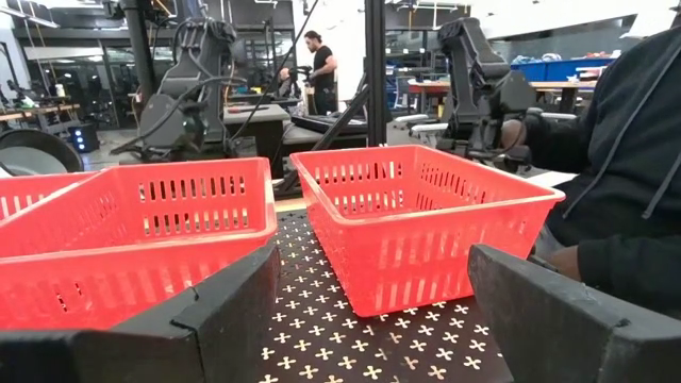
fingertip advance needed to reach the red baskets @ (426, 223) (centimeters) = 4.0
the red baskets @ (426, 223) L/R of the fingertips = right
